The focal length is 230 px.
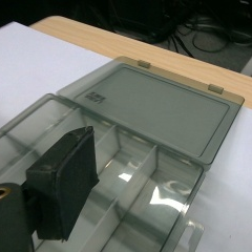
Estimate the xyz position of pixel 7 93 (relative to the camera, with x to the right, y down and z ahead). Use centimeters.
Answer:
(-16.7, -4.8, 35.2)

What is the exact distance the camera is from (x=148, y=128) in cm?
27.4

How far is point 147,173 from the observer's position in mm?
222

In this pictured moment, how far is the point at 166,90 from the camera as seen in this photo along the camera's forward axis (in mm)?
317

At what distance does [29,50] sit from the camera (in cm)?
42.5

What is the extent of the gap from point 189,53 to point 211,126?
130.3cm

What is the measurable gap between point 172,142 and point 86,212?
0.114 m

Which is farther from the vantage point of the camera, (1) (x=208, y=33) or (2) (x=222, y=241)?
(1) (x=208, y=33)

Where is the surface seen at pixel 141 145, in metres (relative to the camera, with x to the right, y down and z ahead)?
(0.016, 0.019, 0.228)

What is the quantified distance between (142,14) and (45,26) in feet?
3.981

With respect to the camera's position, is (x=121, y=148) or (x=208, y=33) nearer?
(x=121, y=148)

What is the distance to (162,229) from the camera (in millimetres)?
199

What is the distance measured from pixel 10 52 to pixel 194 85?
1.062 feet

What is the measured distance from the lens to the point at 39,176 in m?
0.066

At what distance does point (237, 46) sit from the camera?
144.5 centimetres

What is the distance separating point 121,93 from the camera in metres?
0.323

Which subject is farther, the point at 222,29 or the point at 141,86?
the point at 222,29
